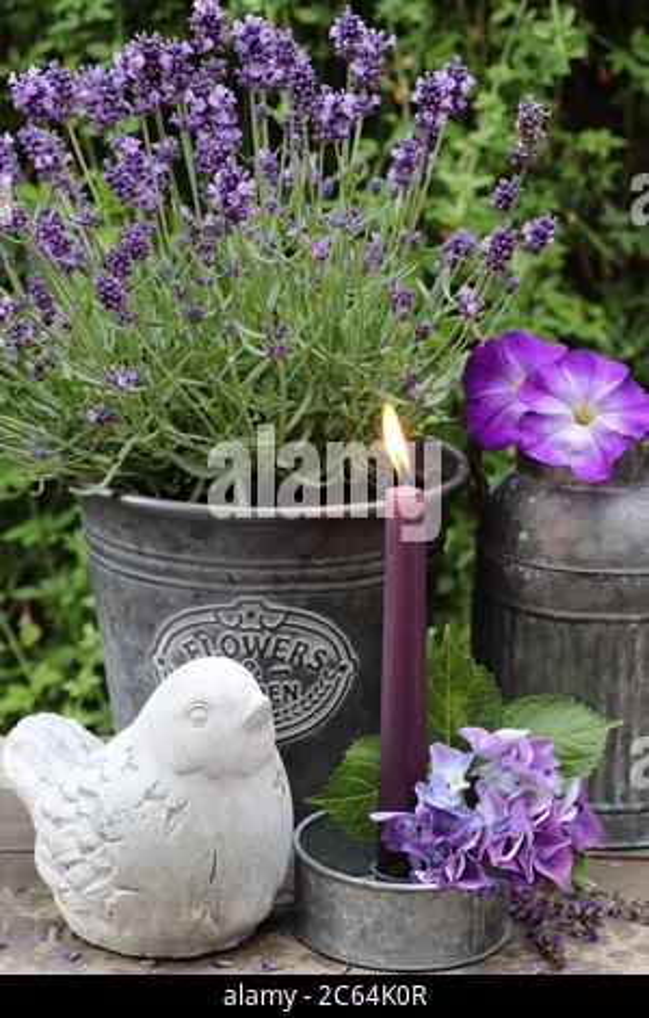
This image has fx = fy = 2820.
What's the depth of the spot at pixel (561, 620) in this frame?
Somewhere near 155.7 cm.
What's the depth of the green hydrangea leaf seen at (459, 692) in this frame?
Somewhere near 147.0 cm.
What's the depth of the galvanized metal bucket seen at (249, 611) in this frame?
Somewhere near 150.7 cm.
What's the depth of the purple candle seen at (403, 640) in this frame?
Somewhere near 139.5 cm.
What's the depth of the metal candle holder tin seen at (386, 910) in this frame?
Somewhere near 139.9 cm.
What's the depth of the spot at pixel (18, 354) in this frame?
Somewhere near 156.6 cm.
